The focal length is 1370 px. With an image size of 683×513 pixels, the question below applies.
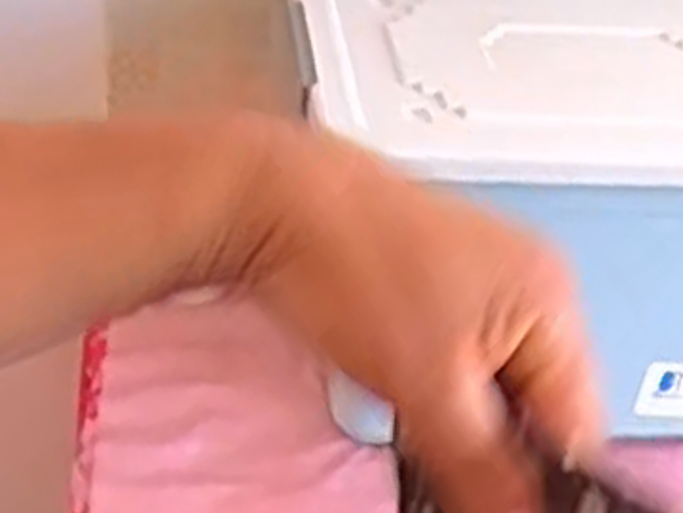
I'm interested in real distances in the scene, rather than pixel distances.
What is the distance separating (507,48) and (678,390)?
0.325m

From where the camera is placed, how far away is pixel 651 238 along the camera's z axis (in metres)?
1.042

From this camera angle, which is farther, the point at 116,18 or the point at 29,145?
the point at 116,18

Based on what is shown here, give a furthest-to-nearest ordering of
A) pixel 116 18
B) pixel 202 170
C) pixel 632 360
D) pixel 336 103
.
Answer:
pixel 116 18, pixel 632 360, pixel 336 103, pixel 202 170

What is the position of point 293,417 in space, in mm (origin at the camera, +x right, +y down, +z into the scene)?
(-41, 135, 1154)

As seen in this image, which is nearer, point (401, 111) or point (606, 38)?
point (401, 111)

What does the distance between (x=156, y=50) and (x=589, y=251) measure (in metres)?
0.481

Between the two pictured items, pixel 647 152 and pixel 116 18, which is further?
pixel 116 18

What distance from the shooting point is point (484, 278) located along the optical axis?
32.4 centimetres

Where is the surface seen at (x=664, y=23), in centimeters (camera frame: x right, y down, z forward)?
(29.0, -20.9, 121.5)

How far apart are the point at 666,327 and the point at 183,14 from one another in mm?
526

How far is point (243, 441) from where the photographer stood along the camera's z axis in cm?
115.9

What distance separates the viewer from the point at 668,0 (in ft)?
4.132

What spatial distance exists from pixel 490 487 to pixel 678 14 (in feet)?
3.216

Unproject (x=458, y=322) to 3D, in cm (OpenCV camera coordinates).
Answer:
(2.8, 1.5, 32.3)

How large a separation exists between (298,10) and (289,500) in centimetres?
40.2

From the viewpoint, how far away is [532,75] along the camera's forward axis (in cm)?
111.9

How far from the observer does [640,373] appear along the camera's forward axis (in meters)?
1.138

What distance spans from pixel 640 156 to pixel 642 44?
0.166 metres

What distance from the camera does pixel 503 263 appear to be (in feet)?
1.064

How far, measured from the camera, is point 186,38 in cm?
128.4

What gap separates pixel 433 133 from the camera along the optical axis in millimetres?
1021

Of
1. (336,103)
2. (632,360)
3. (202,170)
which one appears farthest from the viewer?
(632,360)
